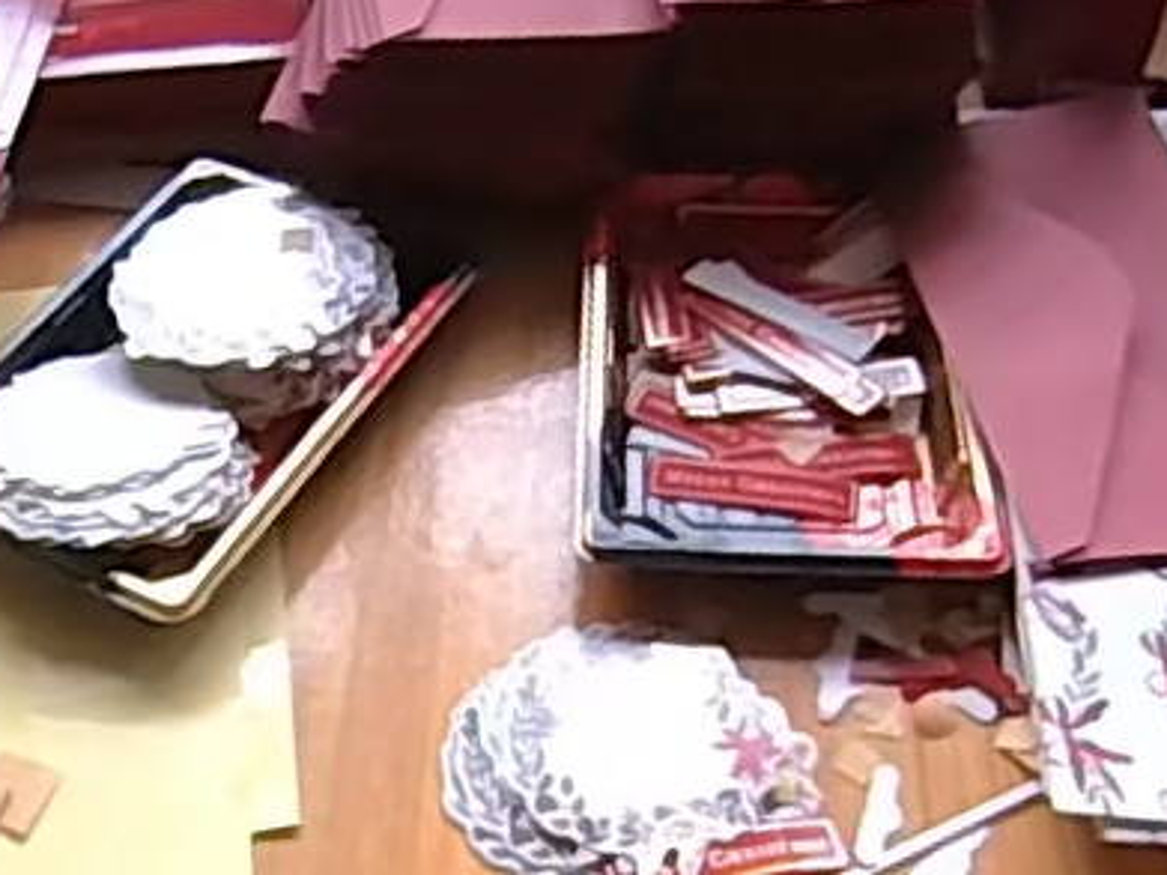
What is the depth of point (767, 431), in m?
0.506
